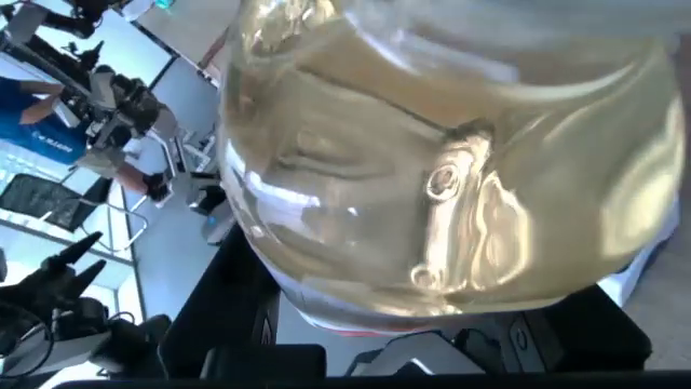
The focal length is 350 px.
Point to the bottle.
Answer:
[432,173]

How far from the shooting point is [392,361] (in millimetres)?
911
